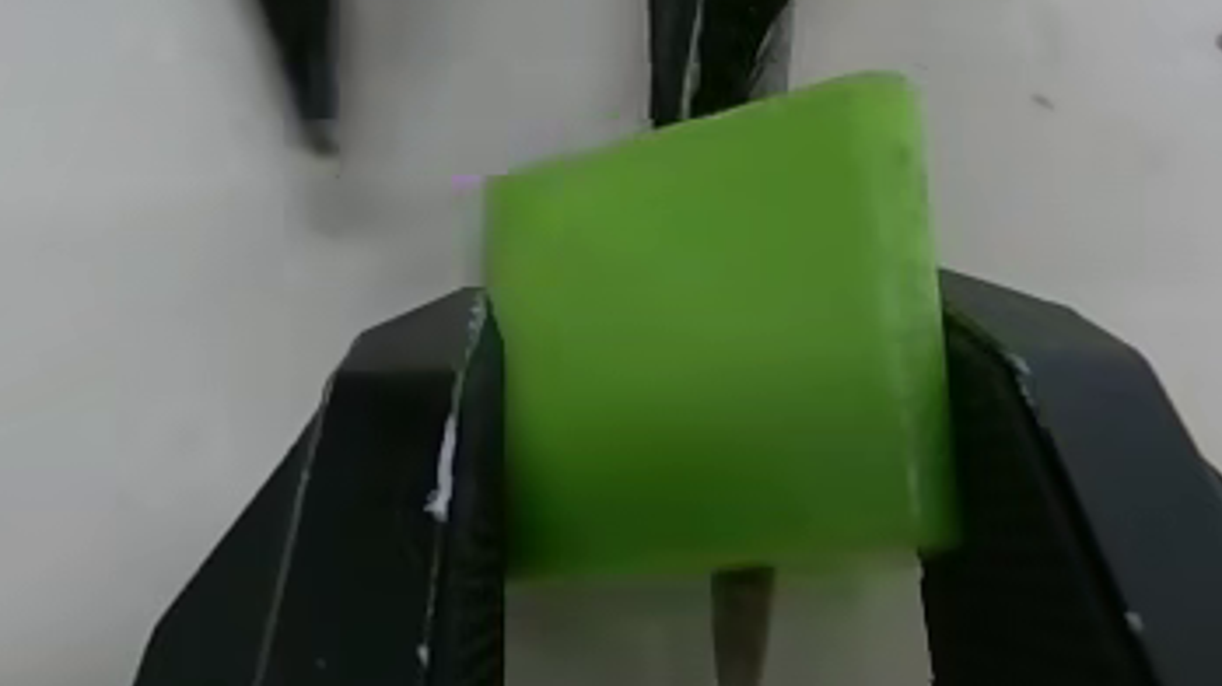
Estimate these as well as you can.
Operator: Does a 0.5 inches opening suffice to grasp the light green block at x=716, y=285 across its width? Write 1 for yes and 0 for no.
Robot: 0
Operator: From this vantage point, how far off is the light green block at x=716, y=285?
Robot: 0.083 metres, roughly.
